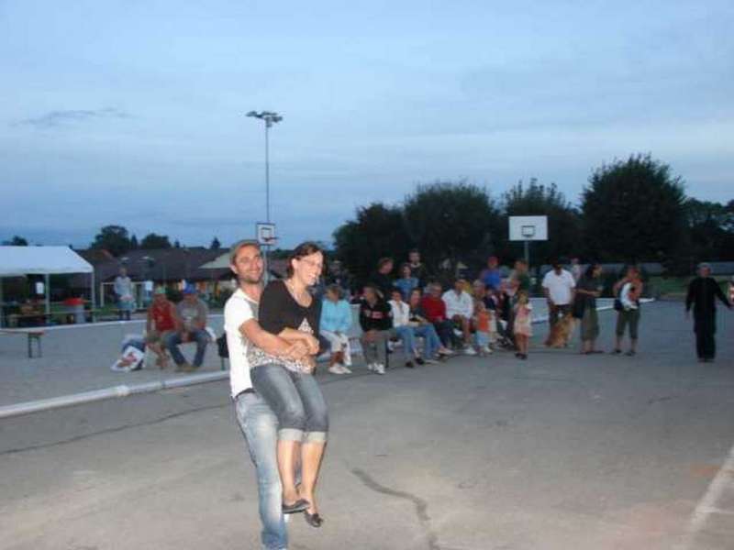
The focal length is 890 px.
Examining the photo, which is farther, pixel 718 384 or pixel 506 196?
pixel 506 196

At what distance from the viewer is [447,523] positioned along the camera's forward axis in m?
5.64

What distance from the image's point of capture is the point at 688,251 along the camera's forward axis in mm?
61625

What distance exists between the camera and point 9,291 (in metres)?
48.0

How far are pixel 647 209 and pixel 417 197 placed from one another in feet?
51.2

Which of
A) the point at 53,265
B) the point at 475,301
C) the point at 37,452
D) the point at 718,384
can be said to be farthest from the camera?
the point at 53,265

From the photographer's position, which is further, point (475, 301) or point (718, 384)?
point (475, 301)

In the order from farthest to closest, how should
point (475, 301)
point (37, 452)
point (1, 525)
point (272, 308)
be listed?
1. point (475, 301)
2. point (37, 452)
3. point (1, 525)
4. point (272, 308)

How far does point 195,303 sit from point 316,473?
975 centimetres

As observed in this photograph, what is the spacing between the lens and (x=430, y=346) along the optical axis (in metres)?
15.3

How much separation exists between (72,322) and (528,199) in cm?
3816

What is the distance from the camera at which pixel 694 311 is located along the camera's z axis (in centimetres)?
1526

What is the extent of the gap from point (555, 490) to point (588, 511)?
0.57 m

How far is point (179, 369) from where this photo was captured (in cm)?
1418

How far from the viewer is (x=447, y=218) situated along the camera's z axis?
2355 inches

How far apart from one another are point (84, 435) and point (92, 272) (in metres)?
25.7

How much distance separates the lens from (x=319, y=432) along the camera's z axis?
4.82 metres

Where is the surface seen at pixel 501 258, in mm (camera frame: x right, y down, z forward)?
(9422, -1126, 62062)

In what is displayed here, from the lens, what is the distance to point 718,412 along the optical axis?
9.77m

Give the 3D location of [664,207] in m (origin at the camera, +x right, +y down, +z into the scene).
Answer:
(18.35, -4.16, 54.56)

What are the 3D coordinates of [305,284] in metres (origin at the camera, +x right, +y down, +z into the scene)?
(-0.35, 0.05, 4.97)

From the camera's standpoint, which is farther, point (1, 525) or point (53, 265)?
point (53, 265)

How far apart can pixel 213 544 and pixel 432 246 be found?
55.8m
